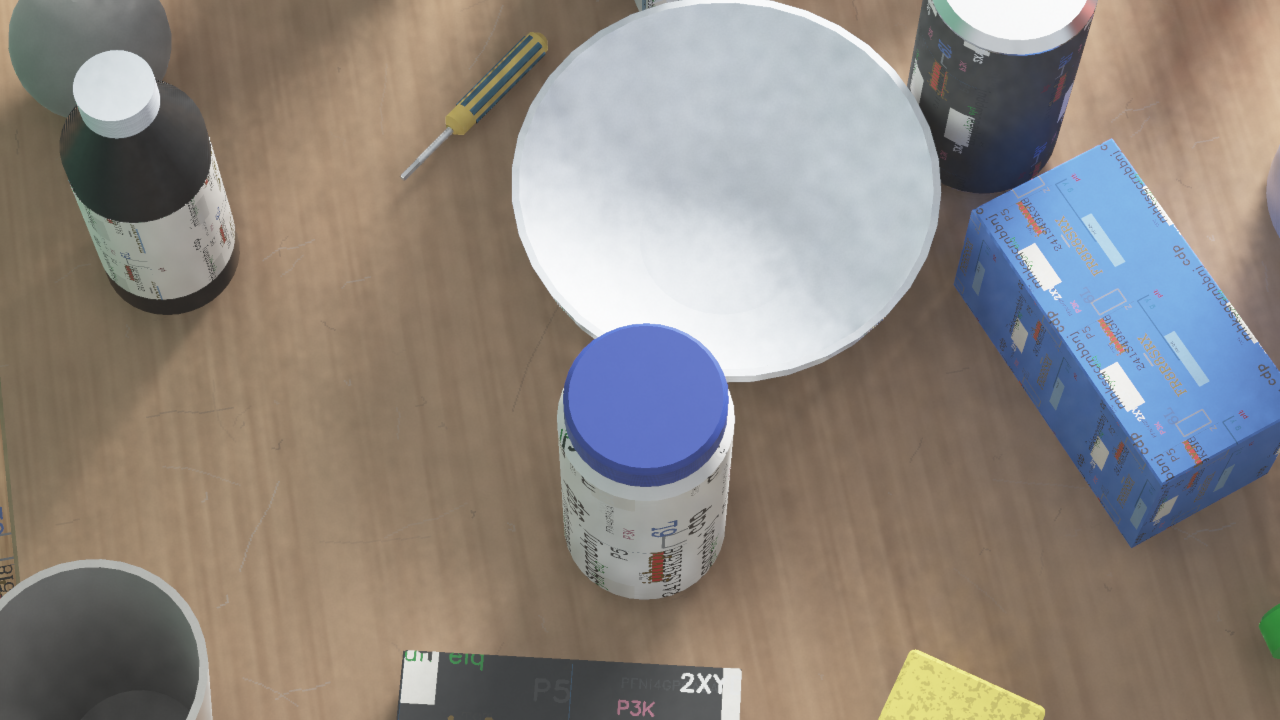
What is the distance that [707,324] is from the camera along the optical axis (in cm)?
111.0

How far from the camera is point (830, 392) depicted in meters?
1.103

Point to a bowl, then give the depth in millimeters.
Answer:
[728,183], 1138 millimeters

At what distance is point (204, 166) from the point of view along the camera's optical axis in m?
1.043

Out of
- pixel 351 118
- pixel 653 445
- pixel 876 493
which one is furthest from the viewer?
pixel 351 118

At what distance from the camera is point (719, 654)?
1.058m

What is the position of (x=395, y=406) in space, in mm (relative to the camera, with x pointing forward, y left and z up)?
(1100, 99, -19)

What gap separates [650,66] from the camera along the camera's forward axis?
3.706ft

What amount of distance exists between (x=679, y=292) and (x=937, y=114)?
0.418 ft

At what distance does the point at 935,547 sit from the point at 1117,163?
16.7 centimetres

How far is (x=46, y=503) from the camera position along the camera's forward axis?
1.083 metres

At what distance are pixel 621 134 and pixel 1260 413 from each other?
0.946 feet

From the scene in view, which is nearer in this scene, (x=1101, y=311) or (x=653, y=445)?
(x=653, y=445)

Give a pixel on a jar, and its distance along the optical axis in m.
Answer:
(645, 460), 0.949 m

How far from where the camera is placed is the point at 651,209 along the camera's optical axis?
113.3 centimetres

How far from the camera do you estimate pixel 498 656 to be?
1021 mm

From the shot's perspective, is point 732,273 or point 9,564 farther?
point 9,564

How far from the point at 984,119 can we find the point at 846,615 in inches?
8.02

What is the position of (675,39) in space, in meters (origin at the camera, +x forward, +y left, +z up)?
(1.125, -0.015, 0.133)
